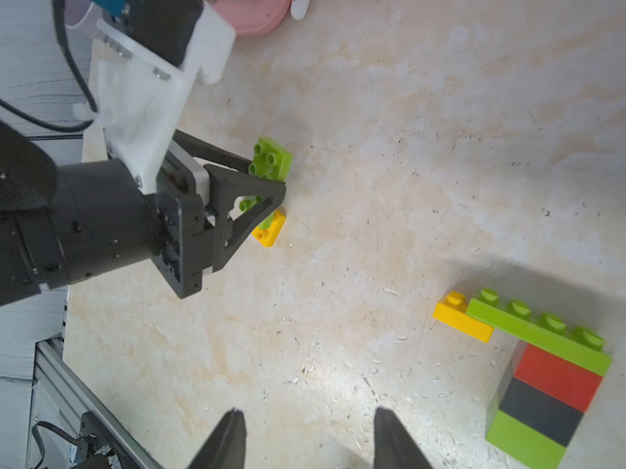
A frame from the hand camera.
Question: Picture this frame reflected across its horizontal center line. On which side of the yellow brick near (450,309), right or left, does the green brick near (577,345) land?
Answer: right

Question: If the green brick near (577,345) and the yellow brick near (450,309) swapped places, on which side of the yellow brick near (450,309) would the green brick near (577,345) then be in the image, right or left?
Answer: left

